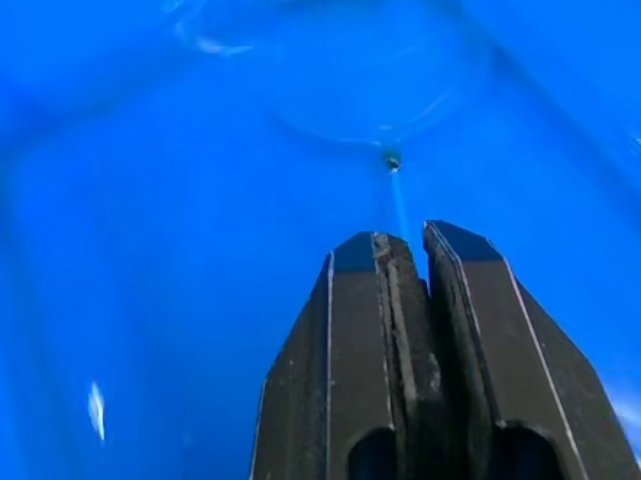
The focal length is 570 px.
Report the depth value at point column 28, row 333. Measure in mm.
164 millimeters.
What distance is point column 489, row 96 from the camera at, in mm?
159 millimeters.
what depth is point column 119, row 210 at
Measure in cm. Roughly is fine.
18 centimeters.
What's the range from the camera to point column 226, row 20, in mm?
192 millimeters.
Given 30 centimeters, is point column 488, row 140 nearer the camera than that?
Yes.
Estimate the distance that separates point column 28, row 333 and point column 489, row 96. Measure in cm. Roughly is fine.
15 centimeters.
